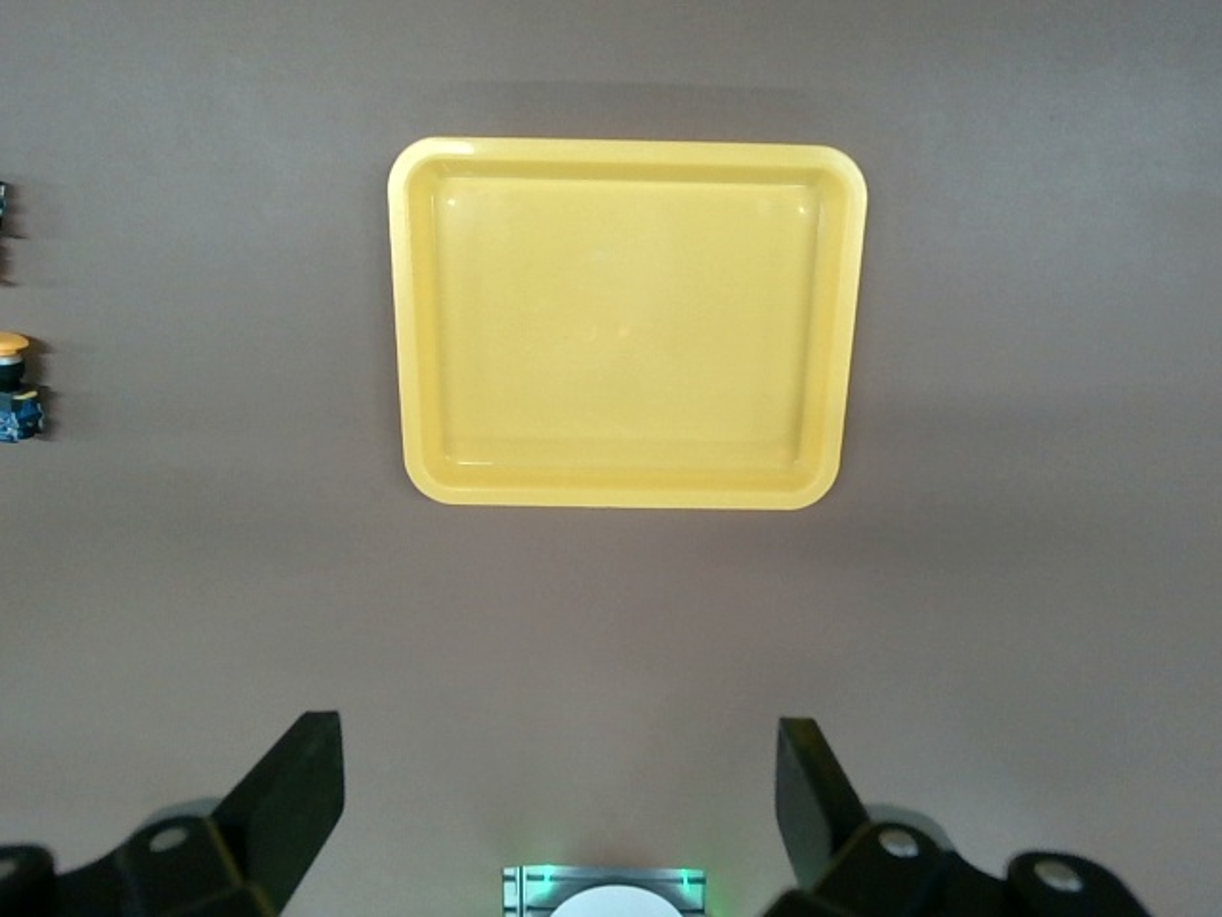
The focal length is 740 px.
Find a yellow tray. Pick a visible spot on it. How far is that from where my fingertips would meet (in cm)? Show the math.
Where the fingertips would meet: at (567, 730), depth ~ 16.4 cm
Yellow tray: at (631, 153), depth ~ 51.2 cm
Forward = object depth - fingertip depth = 51.2 - 16.4 = 34.8 cm
Right of the fingertips ~ 2.1 cm
Down from the fingertips ~ -27.3 cm
Straight-line distance = sqrt(forward**2 + right**2 + down**2) = sqrt(34.8**2 + 2.1**2 + (-27.3)**2) = 44.3 cm
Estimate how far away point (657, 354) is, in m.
0.572
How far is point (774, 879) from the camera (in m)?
0.715
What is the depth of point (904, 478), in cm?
59.9
